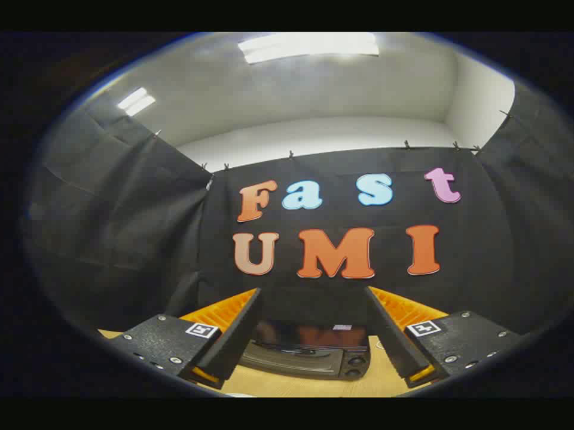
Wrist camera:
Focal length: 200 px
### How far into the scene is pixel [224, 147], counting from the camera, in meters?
2.321 meters

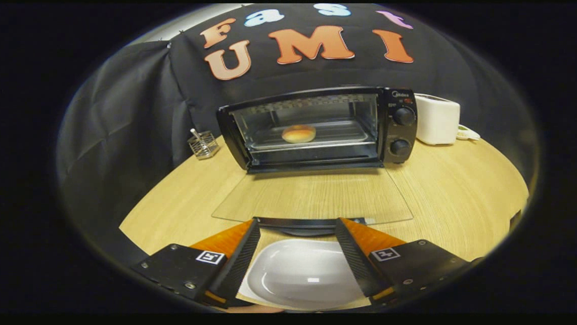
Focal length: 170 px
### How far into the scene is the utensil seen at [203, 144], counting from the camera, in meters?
0.625 meters

